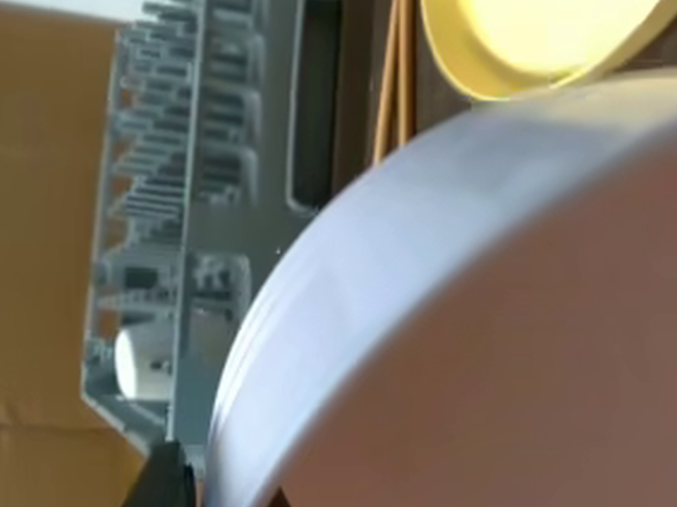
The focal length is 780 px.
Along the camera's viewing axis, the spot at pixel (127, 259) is 907 mm out.
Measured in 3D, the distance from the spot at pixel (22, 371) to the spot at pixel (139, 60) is 463 mm.
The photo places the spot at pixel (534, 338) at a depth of 122 mm.
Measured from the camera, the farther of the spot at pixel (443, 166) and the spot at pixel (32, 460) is the spot at pixel (32, 460).
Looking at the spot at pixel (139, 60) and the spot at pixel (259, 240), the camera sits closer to the spot at pixel (259, 240).
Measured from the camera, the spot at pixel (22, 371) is 1035 mm away.
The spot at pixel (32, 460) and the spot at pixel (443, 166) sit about 1083 mm from each other.
